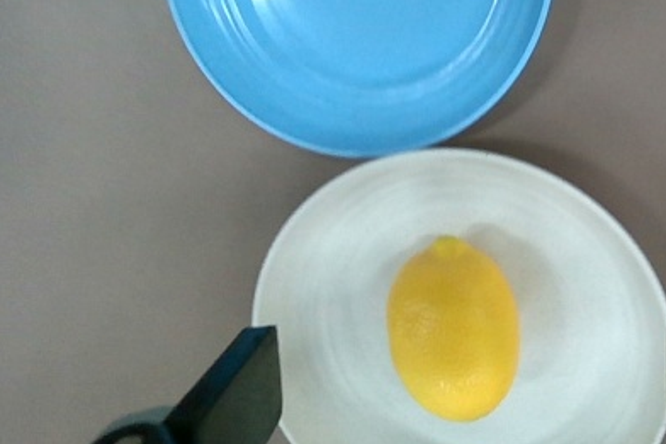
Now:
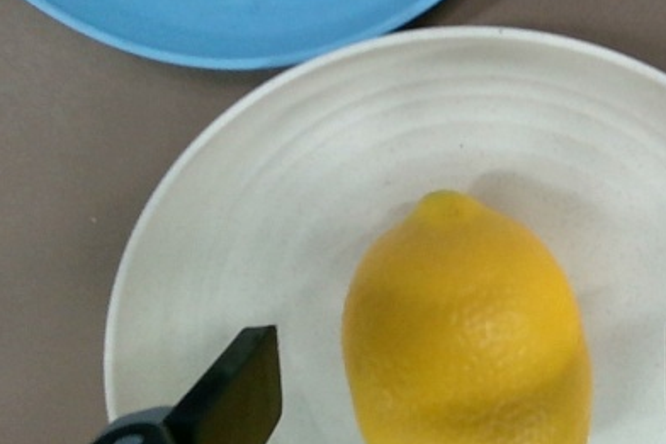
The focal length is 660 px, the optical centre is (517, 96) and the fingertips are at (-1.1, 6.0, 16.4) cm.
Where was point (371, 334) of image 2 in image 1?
[401, 310]
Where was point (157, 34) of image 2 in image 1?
[300, 132]
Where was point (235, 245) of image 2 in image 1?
[327, 250]
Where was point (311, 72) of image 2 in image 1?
[379, 165]
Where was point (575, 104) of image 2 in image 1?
[530, 193]
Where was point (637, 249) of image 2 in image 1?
[560, 277]
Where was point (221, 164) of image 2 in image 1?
[326, 207]
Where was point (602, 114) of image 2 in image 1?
[546, 199]
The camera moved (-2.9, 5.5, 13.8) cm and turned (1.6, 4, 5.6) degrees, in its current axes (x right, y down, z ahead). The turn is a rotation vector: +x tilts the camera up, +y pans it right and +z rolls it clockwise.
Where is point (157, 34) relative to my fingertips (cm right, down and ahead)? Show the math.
Same point in image 1: (300, 132)
Lens distortion: small
Without the rotation = (300, 132) rotated by (-1.6, -4, -5.6) degrees = (253, 176)
Parallax in y = 176 − 34 = 142 px
Pixels from centre = 176 − 96 = 80 px
Depth = (focal length × move down − pixels from centre × move ahead) / parallax = (660 × 5.5 − 80 × 13.8) / 142 = (3630 − 1104) / 142 = 2526 / 142 = 17.8 cm
Right of the camera = (x − centre x) × depth / focal length = (157 − 517) × 17.8 / 660 = -9.7 cm
Down from the camera = (y − centre y) × depth / focal length = (34 − 96) × 17.8 / 660 = -1.7 cm
From the fingertips = (right, down, depth) − fingertips = (-9.7, -1.7, 17.8) − (-1.1, 6.0, 16.4) = (-8.6, -7.7, 1.4) cm
Is that point where the fingertips would close? no
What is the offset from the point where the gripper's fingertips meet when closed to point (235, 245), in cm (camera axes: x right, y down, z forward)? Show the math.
Same point in image 1: (327, 250)
Lens distortion: small
Without the rotation = (327, 250) rotated by (-1.6, -4, -5.6) degrees = (292, 294)
Parallax in x = 292 − 235 = 57 px
Pixels from centre = 292 − 517 = -225 px
Depth = (focal length × move right − pixels from centre × move ahead) / parallax = (660 × (-2.9) − (-225) × 13.8) / 57 = (-1914 − (-3105)) / 57 = 1191 / 57 = 20.9 cm
Right of the camera = (x − centre x) × depth / focal length = (235 − 517) × 20.9 / 660 = -8.9 cm
Down from the camera = (y − centre y) × depth / focal length = (245 − 96) × 20.9 / 660 = 4.7 cm
From the fingertips = (right, down, depth) − fingertips = (-8.9, 4.7, 20.9) − (-1.1, 6.0, 16.4) = (-7.8, -1.3, 4.5) cm
Is that point where the fingertips would close? no
